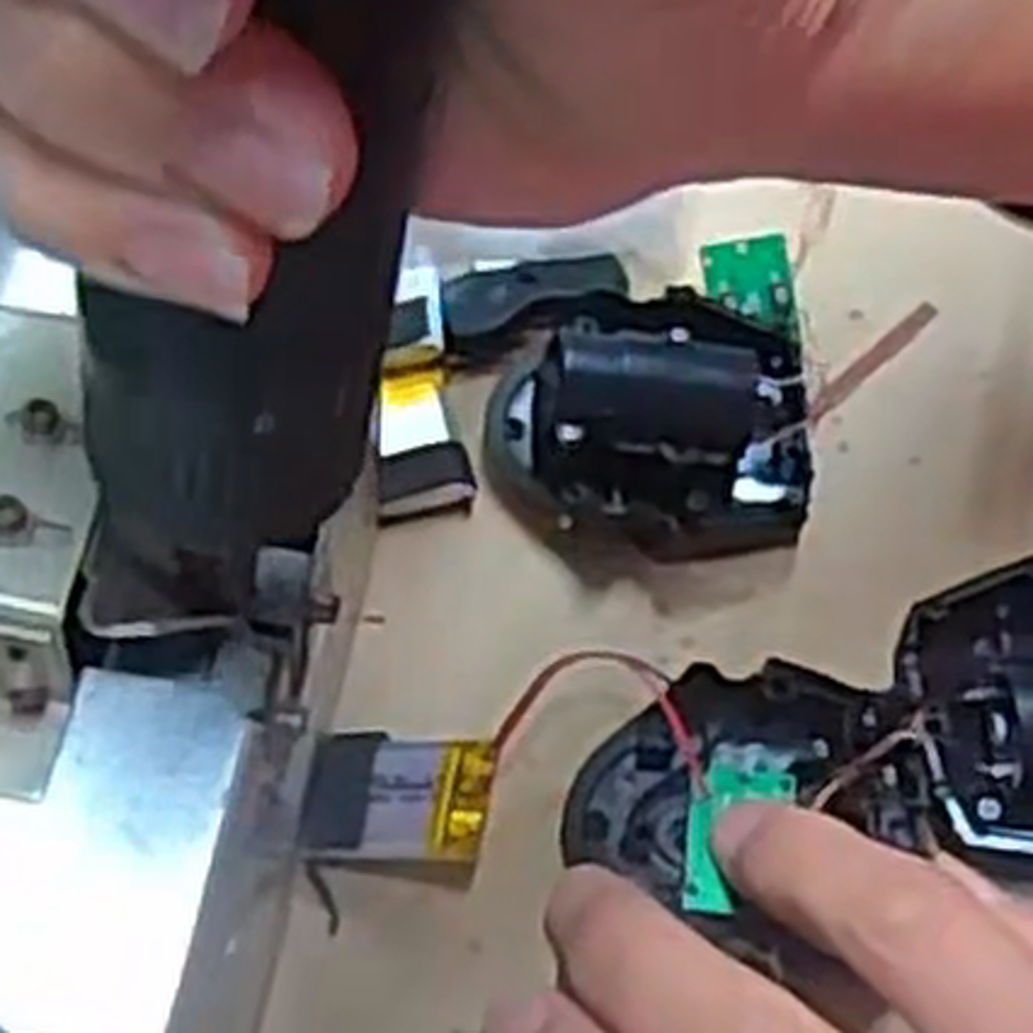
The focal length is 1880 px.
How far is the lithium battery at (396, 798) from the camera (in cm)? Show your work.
Endpoints: (305, 798), (490, 798)
Physical size ≈ 3.1 cm
Size in the image = 490 - 305 = 185 px
Depth = focal length * physical size / size in the image = 1880 * 3.1 / 185 = 31.5 cm
